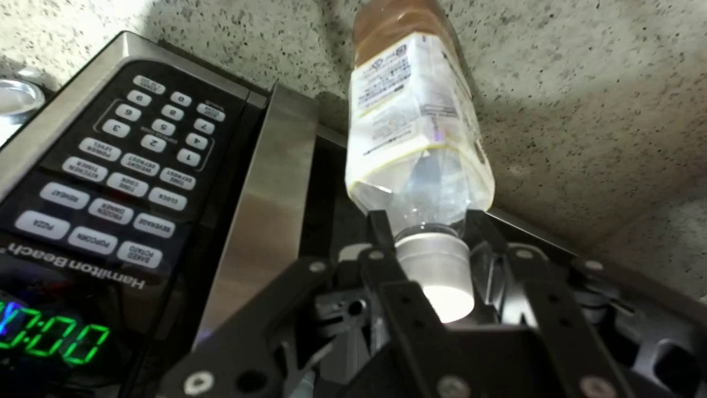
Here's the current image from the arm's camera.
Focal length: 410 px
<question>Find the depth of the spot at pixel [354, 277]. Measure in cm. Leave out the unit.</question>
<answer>12</answer>
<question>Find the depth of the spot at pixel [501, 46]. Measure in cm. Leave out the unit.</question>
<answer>31</answer>
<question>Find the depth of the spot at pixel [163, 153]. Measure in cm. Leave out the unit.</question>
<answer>22</answer>
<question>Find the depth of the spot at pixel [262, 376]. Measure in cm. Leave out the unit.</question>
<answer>8</answer>
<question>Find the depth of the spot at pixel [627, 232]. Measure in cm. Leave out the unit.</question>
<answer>44</answer>
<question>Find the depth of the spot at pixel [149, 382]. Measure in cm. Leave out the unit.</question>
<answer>15</answer>
